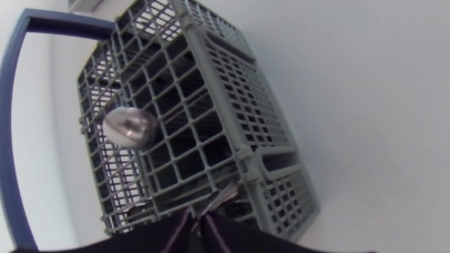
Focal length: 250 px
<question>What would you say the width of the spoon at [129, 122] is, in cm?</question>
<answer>Approx. 3.4 cm</answer>
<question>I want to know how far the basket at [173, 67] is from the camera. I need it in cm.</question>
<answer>Approx. 15.2 cm</answer>
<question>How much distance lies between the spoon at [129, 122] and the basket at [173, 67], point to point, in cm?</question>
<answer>Approx. 4.5 cm</answer>
